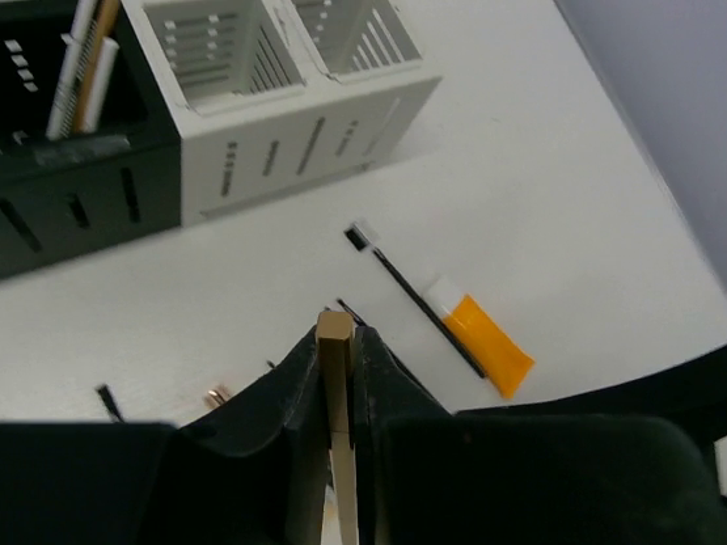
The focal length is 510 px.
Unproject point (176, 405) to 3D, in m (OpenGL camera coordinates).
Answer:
(-0.131, -0.093, -0.357)

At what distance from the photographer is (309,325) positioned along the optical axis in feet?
1.33

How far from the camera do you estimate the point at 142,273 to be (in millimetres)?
378

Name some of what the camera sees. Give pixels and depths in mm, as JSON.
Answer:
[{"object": "thin black brush", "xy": [430, 313], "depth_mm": 438}, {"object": "tan wooden pencil", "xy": [334, 393], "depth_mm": 130}, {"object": "flat orange tube", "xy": [490, 346], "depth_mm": 436}, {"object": "black slotted organizer", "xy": [42, 205], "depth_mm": 281}, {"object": "white slotted organizer", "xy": [290, 126], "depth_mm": 326}]

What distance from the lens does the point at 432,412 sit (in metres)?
0.08

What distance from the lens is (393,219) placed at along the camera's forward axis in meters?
0.46

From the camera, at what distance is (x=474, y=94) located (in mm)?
542

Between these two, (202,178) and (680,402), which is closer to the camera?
(680,402)

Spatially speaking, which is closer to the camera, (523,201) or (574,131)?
(523,201)

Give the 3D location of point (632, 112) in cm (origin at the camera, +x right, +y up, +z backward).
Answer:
(33.9, 20.3, -64.2)

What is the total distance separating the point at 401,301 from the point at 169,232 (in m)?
0.20

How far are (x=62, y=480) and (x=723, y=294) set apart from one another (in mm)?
691

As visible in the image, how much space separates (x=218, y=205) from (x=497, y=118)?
315 millimetres

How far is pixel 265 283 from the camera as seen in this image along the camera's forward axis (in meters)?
0.41

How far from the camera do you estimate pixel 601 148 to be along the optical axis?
22.79 inches

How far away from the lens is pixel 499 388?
435 mm

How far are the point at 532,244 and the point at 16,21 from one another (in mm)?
435

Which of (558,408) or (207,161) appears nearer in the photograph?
(558,408)
